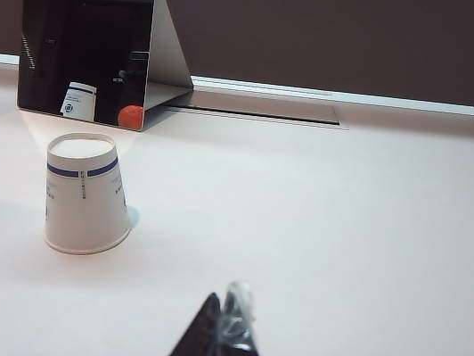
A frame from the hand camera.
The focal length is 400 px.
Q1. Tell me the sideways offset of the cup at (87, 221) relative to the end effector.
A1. For the cup at (87, 221): 14.0 cm to the left.

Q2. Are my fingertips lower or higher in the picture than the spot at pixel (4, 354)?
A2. The fingertips are higher in the picture.

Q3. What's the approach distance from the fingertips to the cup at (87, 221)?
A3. Looks like 18.9 cm.

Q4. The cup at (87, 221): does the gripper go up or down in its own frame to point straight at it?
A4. To aim directly at the cup at (87, 221), the end effector must shift, in its own frame, down.

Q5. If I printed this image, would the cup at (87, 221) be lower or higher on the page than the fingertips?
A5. The cup at (87, 221) is higher in the image.

